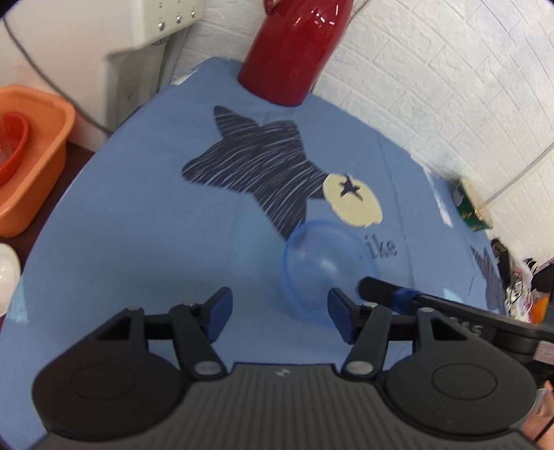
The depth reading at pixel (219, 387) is 5.2 cm.
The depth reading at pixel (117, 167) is 21.8 cm.
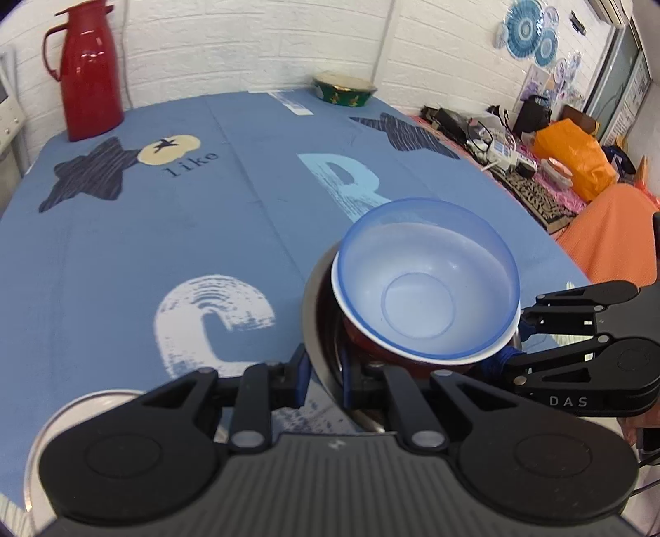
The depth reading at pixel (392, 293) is 16.3 cm.
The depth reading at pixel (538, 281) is 36.5 cm.
